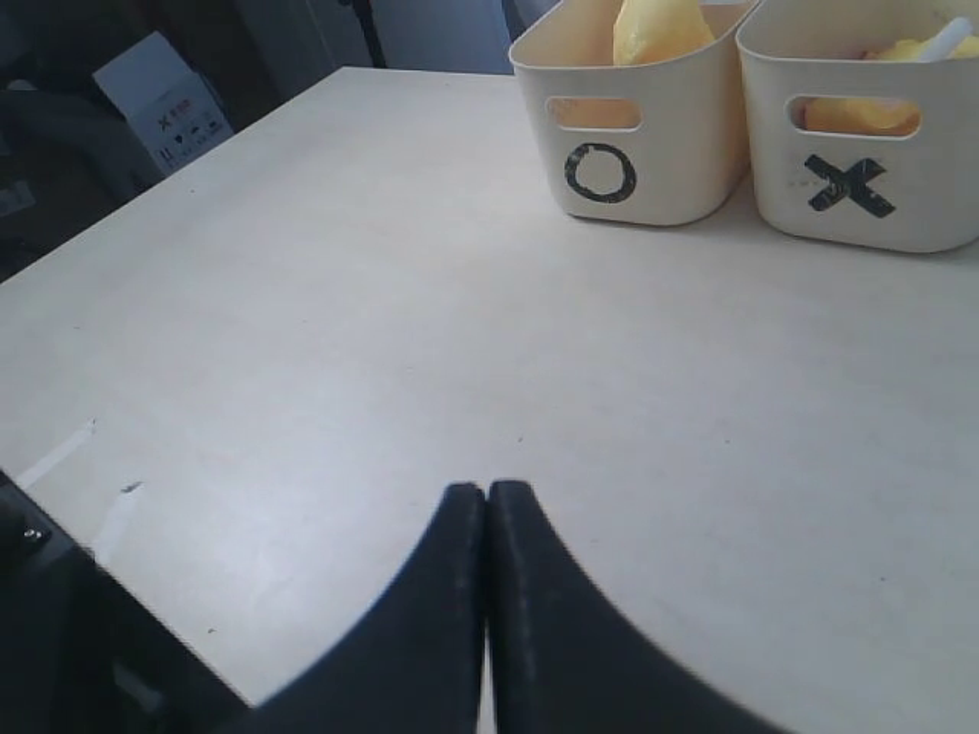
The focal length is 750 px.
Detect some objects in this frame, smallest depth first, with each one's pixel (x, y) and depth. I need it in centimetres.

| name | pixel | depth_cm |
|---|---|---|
| white cylindrical object | [947, 40] | 41.0 |
| beige plastic bin | [917, 193] | 47.8 |
| yellow object | [831, 115] | 51.0 |
| beige plastic bin | [664, 142] | 55.3 |
| gray cardboard box | [170, 109] | 167.0 |

